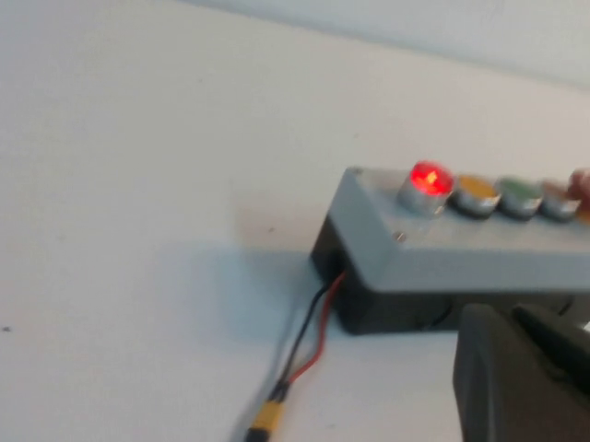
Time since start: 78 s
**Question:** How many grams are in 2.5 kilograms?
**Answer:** There are 2,500 grams in 2.5 kilograms.

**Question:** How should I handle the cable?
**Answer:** Hold it by the connector at its end and avoid tugging on the thin wires.

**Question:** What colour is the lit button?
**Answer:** The lit button is red.

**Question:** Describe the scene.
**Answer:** A grey box with a row of round, coloured buttons on top sits on a pale surface, and one of the buttons is glowing. Thin wires run from the box to a connector near the bottom edge, and a dark gripper part shows in the lower right corner.

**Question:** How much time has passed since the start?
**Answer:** 78 seconds have passed since the start.

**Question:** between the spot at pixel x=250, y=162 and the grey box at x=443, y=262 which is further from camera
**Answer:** the spot at pixel x=250, y=162

